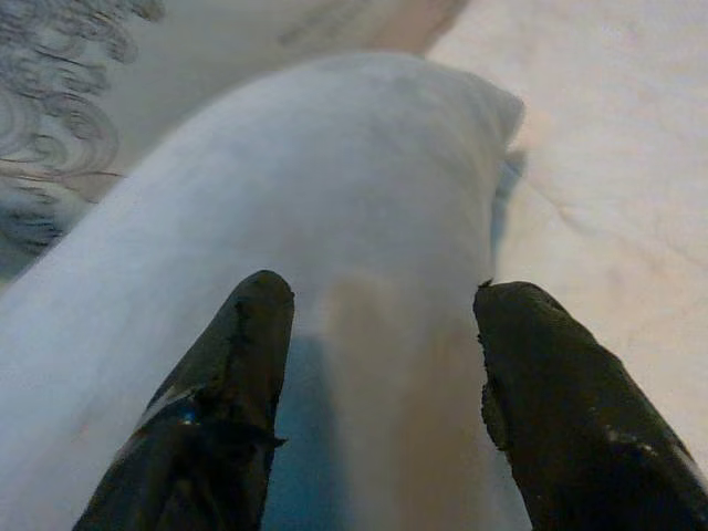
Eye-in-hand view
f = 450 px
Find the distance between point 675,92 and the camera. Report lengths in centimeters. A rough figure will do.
41
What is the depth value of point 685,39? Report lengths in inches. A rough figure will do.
19
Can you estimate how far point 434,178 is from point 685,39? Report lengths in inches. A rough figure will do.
18
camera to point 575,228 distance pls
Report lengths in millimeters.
316
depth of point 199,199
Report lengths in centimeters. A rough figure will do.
17
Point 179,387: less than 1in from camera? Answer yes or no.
No
